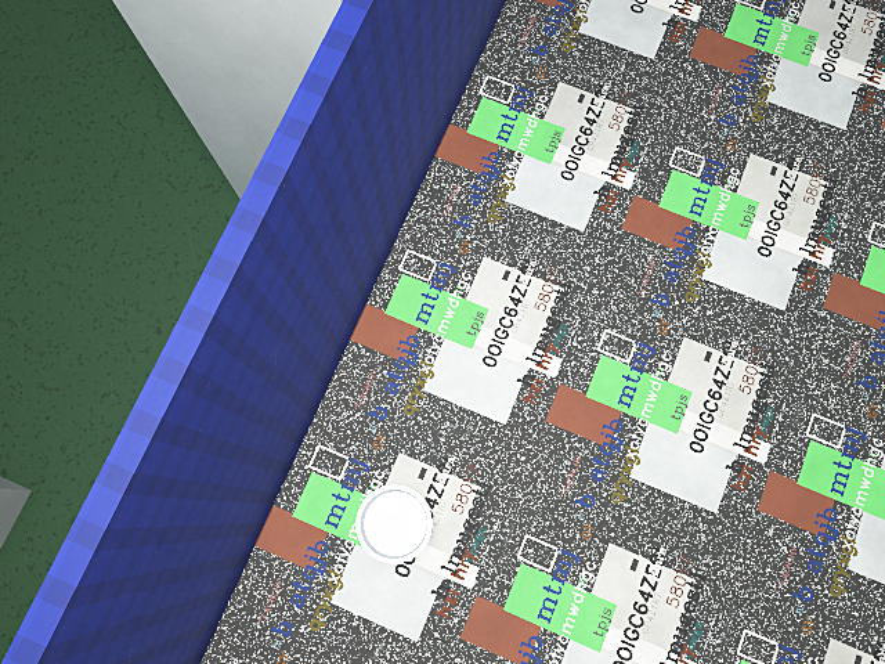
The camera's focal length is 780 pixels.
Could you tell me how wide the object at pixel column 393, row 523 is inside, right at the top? 3 inches.
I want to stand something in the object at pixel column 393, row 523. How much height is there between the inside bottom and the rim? 1 inch.
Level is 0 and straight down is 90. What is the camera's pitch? 77 deg.
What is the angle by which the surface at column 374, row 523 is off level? 0 deg.
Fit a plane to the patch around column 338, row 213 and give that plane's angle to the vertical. 0 deg.
